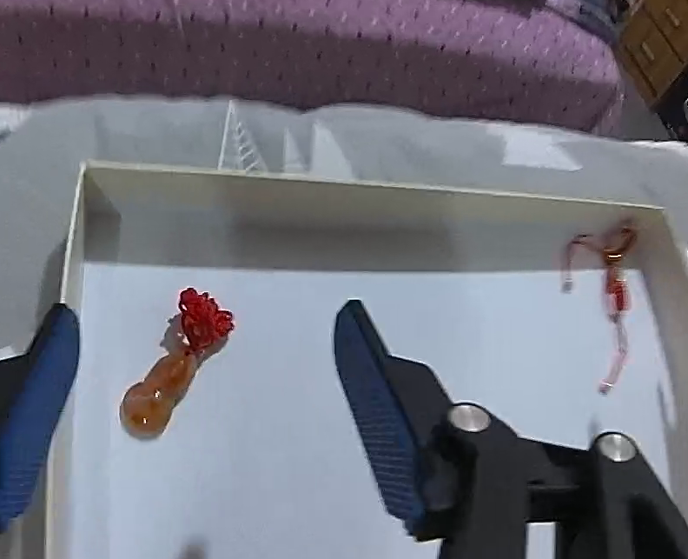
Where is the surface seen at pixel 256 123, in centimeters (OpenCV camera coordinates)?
(-3.9, -7.1, 23.5)

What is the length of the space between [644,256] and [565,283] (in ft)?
0.25

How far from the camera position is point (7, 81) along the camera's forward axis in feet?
2.18

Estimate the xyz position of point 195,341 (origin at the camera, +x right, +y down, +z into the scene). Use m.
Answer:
(-0.052, 0.023, 0.185)

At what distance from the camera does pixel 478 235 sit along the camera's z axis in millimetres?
246

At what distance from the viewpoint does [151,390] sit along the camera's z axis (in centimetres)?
17.3

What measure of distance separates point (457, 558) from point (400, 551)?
14.5cm

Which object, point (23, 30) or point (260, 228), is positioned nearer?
point (260, 228)

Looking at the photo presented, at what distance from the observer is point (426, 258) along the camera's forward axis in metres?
0.24

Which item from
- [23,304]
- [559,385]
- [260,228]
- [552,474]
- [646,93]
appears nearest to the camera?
[552,474]

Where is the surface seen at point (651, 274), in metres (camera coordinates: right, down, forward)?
(0.194, 0.006, 0.296)

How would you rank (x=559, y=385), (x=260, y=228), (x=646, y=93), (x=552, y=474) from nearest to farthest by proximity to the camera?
(x=552, y=474), (x=260, y=228), (x=559, y=385), (x=646, y=93)

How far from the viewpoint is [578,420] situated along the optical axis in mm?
242

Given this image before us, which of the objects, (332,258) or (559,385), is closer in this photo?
(332,258)

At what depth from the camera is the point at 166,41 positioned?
27.14 inches

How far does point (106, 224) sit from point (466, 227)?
6.09 inches

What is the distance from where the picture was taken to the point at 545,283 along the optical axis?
26.8cm

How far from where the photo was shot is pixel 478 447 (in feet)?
0.27

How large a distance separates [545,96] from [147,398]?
101.1cm

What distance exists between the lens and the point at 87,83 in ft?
2.34

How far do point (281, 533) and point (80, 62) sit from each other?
2.435 ft
